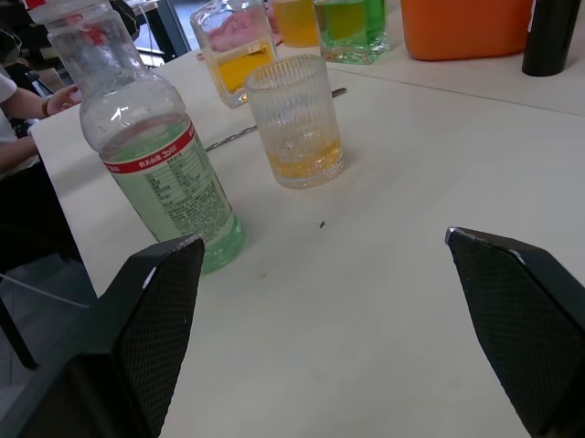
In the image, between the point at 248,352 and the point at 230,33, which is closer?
the point at 248,352

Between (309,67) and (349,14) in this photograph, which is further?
(349,14)

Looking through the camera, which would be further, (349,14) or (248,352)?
(349,14)

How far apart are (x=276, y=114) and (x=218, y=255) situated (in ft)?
0.380

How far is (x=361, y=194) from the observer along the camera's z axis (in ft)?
0.982

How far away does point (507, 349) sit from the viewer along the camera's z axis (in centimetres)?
7.6

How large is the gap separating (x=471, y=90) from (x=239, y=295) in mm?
325

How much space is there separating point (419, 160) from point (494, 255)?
0.251 meters

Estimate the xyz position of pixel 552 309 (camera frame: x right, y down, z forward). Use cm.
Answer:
(4.6, 1.6, 6.2)

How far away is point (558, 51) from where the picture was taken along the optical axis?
34.5 cm

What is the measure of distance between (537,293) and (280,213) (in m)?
0.248

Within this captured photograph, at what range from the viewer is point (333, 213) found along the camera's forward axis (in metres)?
0.290

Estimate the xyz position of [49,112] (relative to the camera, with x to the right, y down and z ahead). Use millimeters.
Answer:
(-620, -268, 902)

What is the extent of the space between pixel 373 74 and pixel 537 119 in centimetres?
22.6

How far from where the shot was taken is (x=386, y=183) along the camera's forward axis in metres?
0.301

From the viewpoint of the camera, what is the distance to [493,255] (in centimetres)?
8.0

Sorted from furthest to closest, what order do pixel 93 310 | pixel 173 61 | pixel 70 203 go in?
pixel 173 61 → pixel 70 203 → pixel 93 310

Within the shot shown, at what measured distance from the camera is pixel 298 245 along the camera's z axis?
10.70 inches

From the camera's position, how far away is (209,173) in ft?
0.795

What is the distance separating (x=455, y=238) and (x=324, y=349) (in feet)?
0.413

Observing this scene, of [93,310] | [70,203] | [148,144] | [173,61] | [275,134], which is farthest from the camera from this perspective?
[173,61]

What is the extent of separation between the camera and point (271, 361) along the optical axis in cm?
20.3

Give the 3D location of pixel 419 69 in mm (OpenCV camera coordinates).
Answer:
(162, -188, 452)
